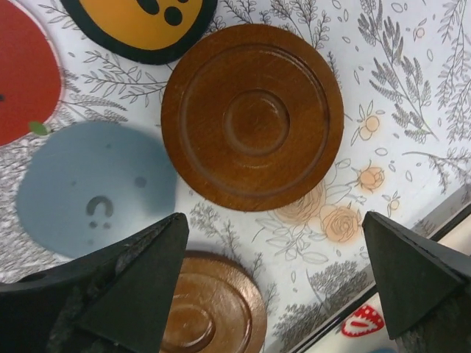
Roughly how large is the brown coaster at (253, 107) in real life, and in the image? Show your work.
Physical size ≈ 10.8 cm
Edges: (252, 24), (252, 210)
Size in pixels = 210 − 24 = 186 px
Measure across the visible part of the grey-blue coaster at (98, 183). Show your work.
Physical size ≈ 8.9 cm
Edges: (18, 215), (166, 153)
Size in pixels = √((166 − 18)² + (215 − 153)²) = 160 px
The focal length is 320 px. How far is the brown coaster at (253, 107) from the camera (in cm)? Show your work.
Distance from the camera = focal length × physical size ÷ size in pixels = 320 × 10.8 ÷ 186 = 18.6 cm
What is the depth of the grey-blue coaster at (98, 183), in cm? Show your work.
Distance from the camera = focal length × physical size ÷ size in pixels = 320 × 8.9 ÷ 160 = 17.8 cm
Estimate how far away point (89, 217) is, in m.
0.19
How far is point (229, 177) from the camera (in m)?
0.20
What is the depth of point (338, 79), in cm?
20.5
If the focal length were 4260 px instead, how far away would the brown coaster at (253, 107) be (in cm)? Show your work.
Distance from the camera = focal length × physical size ÷ size in pixels = 4260 × 10.8 ÷ 186 = 247.4 cm
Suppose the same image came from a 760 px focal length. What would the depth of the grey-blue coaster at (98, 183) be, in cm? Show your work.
Distance from the camera = focal length × physical size ÷ size in pixels = 760 × 8.9 ÷ 160 = 42.3 cm
